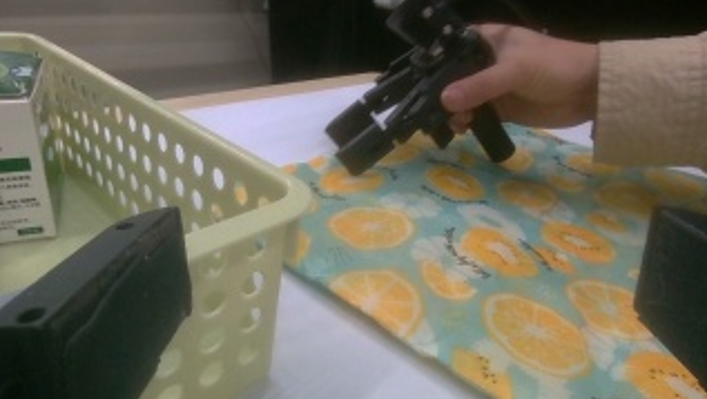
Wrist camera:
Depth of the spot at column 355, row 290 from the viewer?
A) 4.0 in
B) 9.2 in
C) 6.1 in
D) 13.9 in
B)
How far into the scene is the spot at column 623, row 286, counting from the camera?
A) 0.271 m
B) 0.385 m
A)
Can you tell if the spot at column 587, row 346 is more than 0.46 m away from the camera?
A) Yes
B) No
B)
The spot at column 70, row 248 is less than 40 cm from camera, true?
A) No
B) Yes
B)
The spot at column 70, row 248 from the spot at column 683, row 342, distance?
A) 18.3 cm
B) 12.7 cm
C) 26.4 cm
C)
